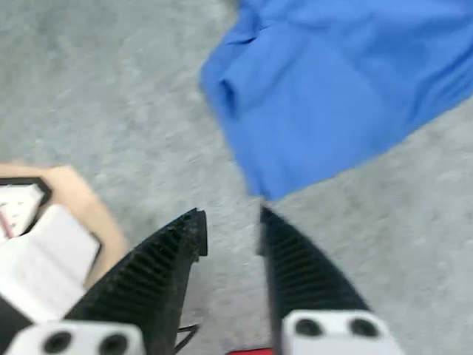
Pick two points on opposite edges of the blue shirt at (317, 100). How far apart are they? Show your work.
Physical size ≈ 18.4 cm
Opposite edges: (209, 100), (464, 100)
Size in pixels = 464 - 209 = 255 px
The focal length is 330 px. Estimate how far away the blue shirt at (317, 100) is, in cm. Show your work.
Depth = focal length × physical size / size in pixels = 330 × 18.4 / 255 = 23.8 cm
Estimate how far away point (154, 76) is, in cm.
21.6
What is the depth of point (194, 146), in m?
0.23
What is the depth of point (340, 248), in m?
0.28
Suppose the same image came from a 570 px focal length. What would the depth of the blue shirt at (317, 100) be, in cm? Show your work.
Depth = focal length × physical size / size in pixels = 570 × 18.4 / 255 = 41.1 cm
